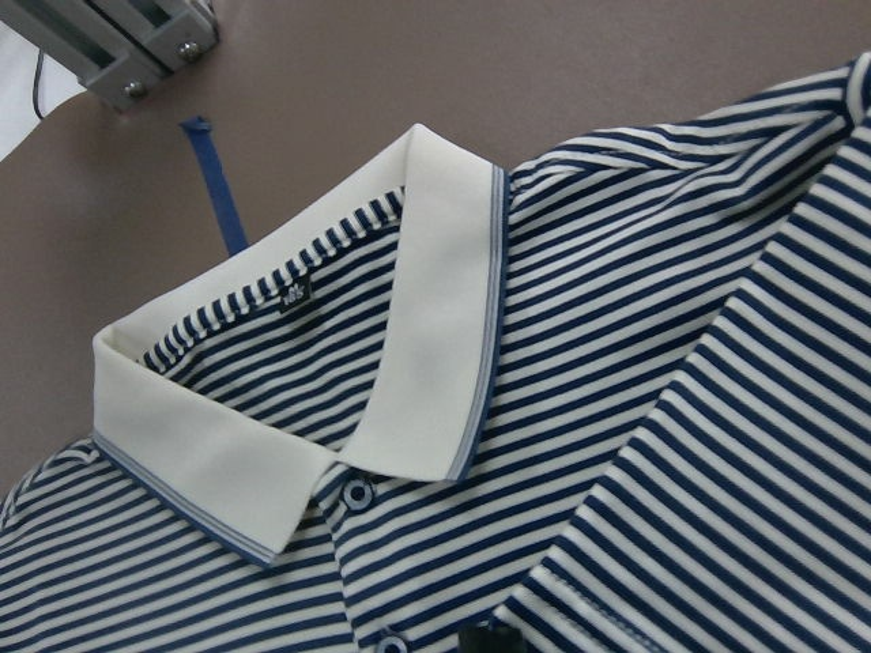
pos of the collar relative to cam, x forward, y left, z up, in centimetres -> (23.3, 7.3, -5.6)
